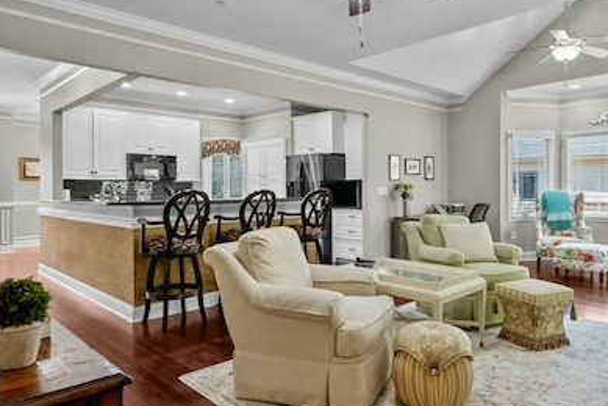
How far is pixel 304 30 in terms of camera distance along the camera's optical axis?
4141 mm

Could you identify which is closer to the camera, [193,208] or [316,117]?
[193,208]

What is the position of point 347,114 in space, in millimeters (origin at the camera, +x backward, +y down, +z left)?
(-6432, -1270, -646)

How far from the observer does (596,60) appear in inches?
216

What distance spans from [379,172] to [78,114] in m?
4.36

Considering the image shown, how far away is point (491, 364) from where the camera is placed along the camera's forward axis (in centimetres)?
288

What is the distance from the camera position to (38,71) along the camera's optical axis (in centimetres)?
596

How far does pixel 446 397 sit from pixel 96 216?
12.8ft

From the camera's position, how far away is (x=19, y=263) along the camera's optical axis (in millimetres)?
7713

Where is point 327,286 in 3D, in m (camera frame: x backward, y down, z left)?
(-2.93, 0.53, -0.16)

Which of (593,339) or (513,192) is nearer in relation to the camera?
(593,339)

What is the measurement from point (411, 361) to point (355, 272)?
2.54 feet

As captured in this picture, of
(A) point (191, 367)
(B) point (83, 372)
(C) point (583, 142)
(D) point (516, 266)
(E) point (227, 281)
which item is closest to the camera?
(B) point (83, 372)

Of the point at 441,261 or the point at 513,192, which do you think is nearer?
the point at 441,261

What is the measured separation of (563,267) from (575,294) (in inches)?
35.8

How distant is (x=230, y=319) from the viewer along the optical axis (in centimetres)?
260

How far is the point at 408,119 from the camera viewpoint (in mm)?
6614

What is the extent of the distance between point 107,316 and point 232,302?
2.32 metres

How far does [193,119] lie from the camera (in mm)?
8240

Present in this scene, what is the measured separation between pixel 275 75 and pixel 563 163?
15.9ft

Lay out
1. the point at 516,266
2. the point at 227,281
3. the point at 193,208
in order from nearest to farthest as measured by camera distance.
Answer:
the point at 227,281 < the point at 516,266 < the point at 193,208

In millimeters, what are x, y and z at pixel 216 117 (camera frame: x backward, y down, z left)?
(-8579, -1580, 1564)

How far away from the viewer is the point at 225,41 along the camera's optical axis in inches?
174
